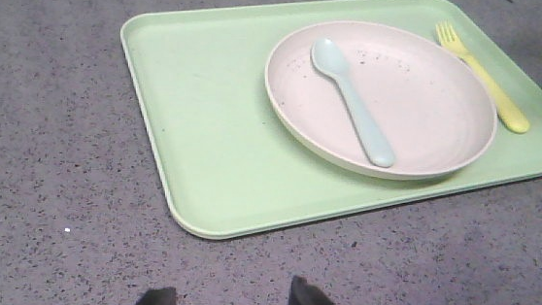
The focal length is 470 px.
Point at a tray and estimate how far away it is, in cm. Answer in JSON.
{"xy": [238, 177], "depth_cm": 36.9}
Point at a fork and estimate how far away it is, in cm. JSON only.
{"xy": [508, 111], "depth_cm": 44.3}
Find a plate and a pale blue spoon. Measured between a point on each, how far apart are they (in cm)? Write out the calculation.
Plate: pixel (432, 109), depth ≈ 43.6 cm
Pale blue spoon: pixel (329, 62), depth ≈ 45.2 cm
Offset across the image ≈ 10.2 cm
Depth offset = 45.2 - 43.6 = 1.6 cm
Total distance = sqrt(offset across the image^2 + depth offset^2) = sqrt(10.2^2 + 1.6^2) = 10.3 cm
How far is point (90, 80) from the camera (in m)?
0.423
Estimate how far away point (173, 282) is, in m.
0.310
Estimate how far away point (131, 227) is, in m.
0.332
